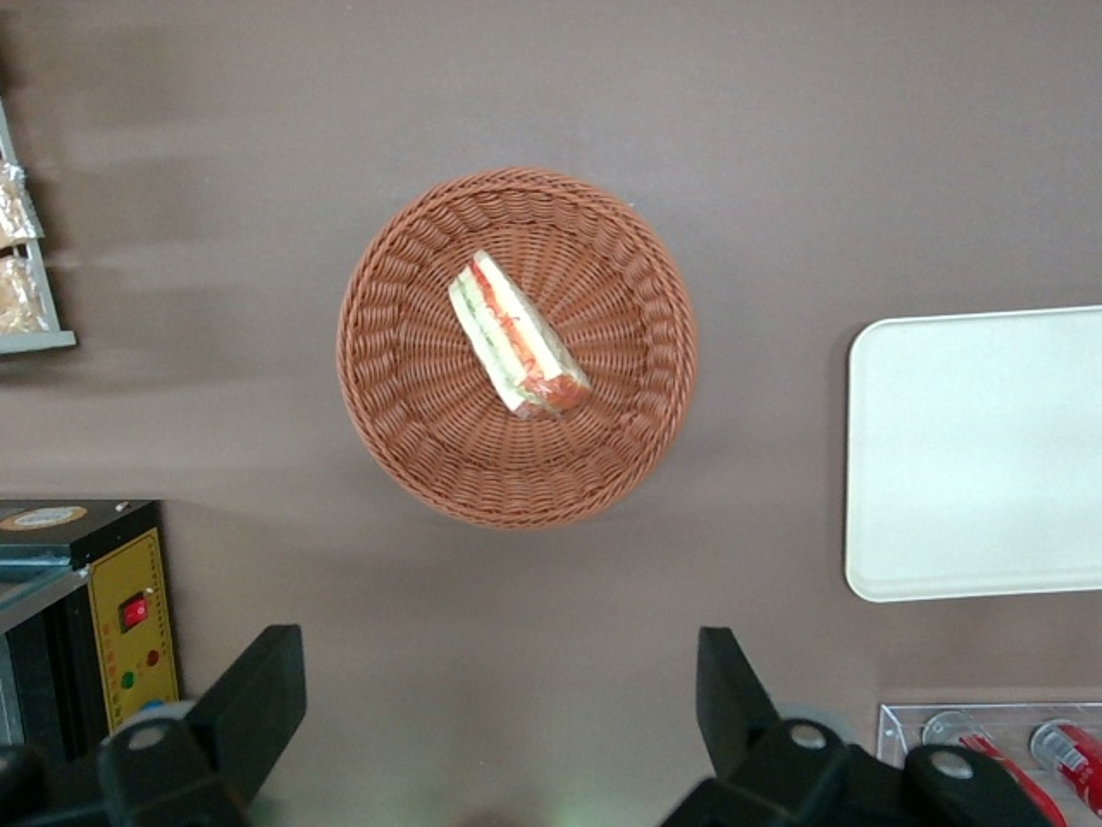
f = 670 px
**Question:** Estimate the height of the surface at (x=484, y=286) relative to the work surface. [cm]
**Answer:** 6.5 cm

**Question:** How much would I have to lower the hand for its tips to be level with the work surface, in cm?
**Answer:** 44.5 cm

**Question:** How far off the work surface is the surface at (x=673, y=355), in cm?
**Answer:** 5.0 cm

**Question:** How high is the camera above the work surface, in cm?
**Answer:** 59.6 cm

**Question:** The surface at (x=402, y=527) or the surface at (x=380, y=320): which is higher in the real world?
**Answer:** The surface at (x=380, y=320)

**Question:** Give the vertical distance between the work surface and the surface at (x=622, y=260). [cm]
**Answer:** 2.7 cm

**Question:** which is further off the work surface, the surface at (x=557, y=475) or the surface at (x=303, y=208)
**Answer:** The surface at (x=557, y=475)

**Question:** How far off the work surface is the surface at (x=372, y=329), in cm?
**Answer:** 3.3 cm

